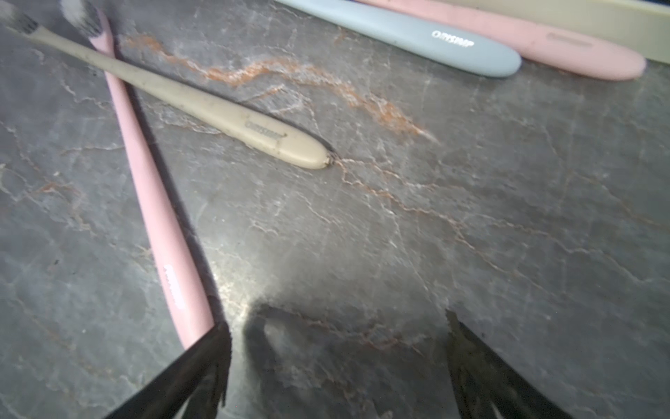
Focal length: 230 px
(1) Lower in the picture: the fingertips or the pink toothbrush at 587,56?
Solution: The fingertips are lower in the picture.
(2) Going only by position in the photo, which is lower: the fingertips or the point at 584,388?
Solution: The point at 584,388 is lower in the photo.
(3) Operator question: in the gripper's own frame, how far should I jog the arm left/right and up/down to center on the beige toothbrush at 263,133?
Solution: Go 1.4 inches to the left and 2.6 inches up.
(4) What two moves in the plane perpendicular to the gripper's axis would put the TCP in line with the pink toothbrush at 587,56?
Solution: Aligning the claw with the pink toothbrush at 587,56 in the gripper's own frame takes 4.2 inches to the right and 3.8 inches up.
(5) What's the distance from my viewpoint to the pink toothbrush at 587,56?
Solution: 4.0 inches or so.
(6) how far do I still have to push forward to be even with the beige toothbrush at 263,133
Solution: 1.9 inches more.
